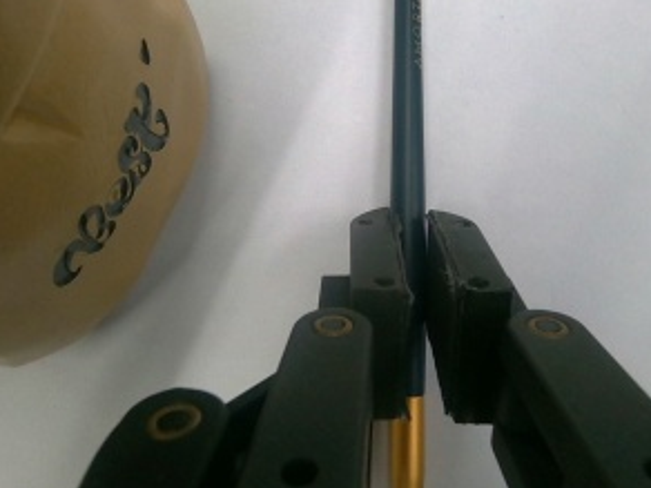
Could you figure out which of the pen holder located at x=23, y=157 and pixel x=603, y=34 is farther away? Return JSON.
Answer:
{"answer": "pixel x=603, y=34"}
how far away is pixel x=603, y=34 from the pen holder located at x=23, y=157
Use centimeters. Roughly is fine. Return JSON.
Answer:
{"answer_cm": 12}
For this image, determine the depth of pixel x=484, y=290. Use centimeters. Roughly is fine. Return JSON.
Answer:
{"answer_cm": 7}
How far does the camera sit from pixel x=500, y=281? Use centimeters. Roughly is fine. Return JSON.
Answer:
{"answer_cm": 7}
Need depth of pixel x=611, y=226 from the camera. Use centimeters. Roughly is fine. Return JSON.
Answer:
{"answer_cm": 11}
